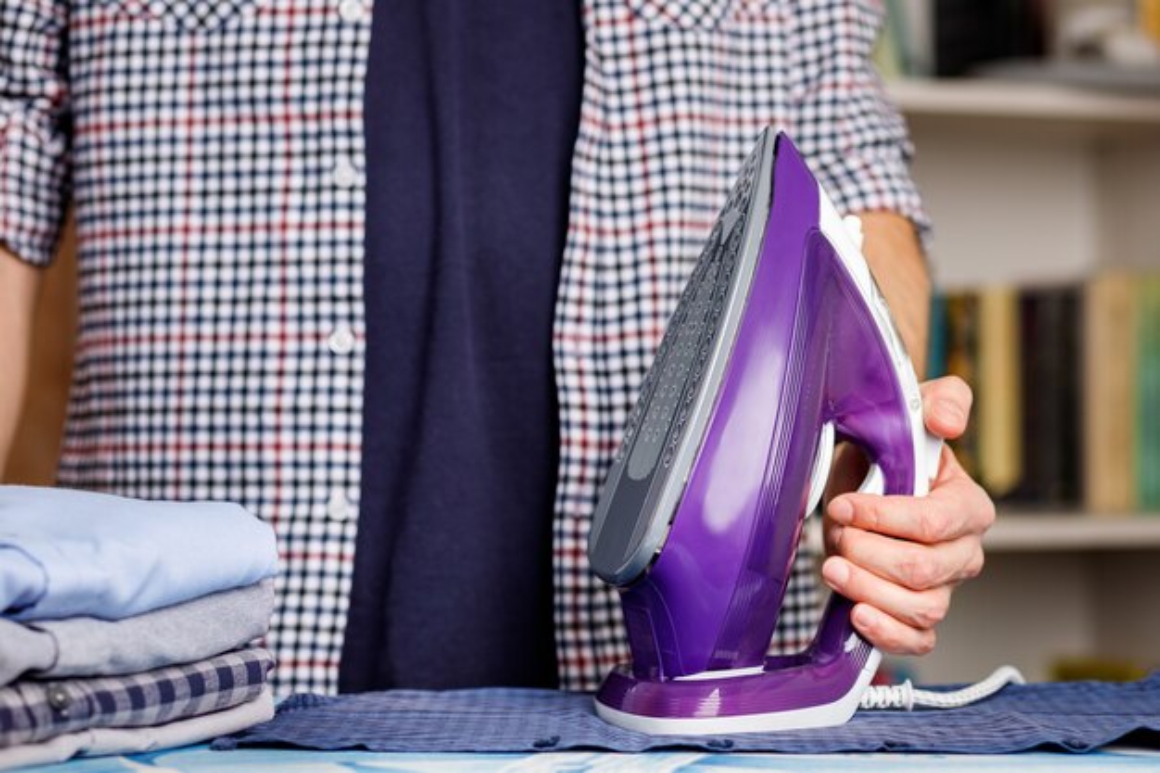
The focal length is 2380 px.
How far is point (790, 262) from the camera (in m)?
1.11
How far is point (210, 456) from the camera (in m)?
1.41
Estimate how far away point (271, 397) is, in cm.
140.0
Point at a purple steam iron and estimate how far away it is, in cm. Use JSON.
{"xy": [755, 464], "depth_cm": 109.4}
